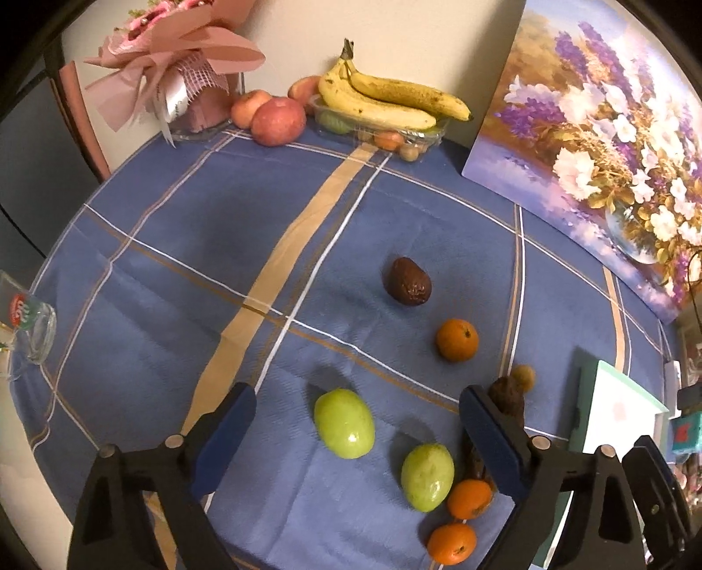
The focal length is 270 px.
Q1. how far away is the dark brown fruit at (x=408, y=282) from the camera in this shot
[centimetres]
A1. 22 cm or so.

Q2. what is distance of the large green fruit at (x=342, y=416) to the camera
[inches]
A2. 6 in from the camera.

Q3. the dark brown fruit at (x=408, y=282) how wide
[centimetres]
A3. About 4 cm across.

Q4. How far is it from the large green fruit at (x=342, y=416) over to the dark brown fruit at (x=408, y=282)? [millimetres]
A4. Around 117 mm.

